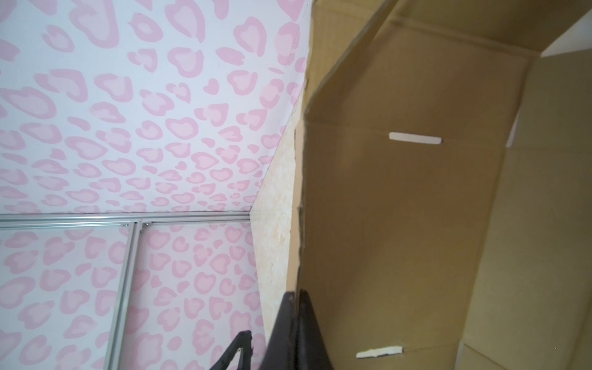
Query: Estimate depth: the surface at (196, 215). Use millimeters.
Result: 810 mm
Query: Estimate how far from the lens the surface at (108, 107) is. Use millimeters.
Result: 443 mm
Query: the depth at the surface at (154, 221)? Use millimeters.
Result: 746 mm
Query: Camera-to-surface at (59, 298) range? Use millimeters.
Result: 574 mm
Query: Camera distance of the surface at (60, 158)? Use millimeters.
Result: 508 mm
Query: The surface at (210, 166) — depth? Use millimeters.
Result: 641 mm
Query: What's the camera's distance to the surface at (71, 182)? Use millimeters.
Result: 571 mm
